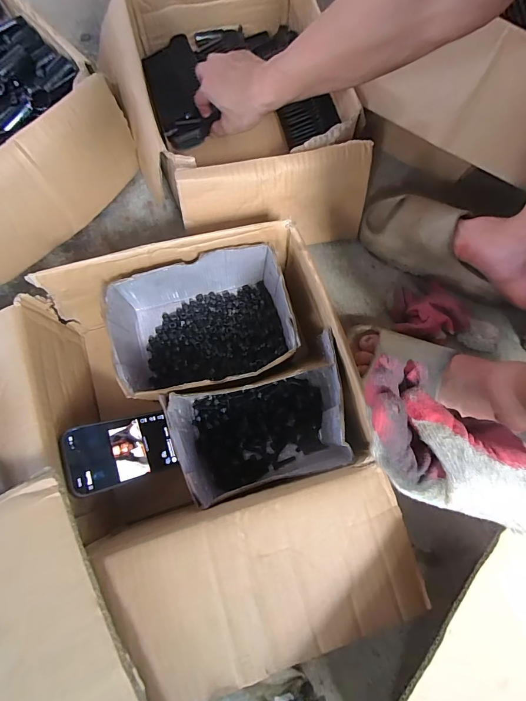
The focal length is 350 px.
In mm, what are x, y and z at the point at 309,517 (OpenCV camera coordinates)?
(43, 156, 327)

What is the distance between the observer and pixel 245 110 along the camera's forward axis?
1.499 feet

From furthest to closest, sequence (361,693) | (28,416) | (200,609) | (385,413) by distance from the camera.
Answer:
(361,693) → (28,416) → (200,609) → (385,413)

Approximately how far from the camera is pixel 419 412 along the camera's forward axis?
0.244m

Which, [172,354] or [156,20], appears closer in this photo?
[172,354]

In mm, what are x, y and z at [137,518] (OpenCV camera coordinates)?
(-155, 209, 433)

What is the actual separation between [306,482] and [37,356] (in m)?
0.316

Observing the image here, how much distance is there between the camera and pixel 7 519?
0.294 metres

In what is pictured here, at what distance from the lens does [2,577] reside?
284 mm

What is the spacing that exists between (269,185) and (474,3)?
9.76 inches

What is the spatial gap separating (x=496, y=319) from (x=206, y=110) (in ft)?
1.787

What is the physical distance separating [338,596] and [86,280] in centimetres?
42.5

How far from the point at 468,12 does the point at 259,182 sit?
0.805 ft

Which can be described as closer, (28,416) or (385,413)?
(385,413)

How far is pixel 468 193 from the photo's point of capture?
597mm

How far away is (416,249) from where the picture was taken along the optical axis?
1.657 ft

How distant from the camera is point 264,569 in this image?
0.316 m

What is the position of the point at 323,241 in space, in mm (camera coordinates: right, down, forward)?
(95, -171, 549)

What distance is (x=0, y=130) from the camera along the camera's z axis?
1.541 feet

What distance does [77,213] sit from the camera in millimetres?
536

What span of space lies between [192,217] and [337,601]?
45.8cm

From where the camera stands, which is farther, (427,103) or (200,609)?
(427,103)

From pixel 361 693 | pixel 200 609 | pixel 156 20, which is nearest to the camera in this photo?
pixel 200 609
